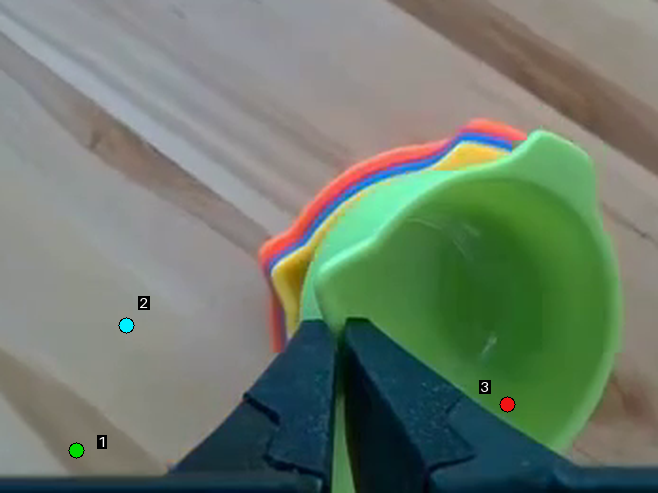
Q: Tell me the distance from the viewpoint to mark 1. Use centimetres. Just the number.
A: 23.0
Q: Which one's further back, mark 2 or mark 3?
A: mark 2
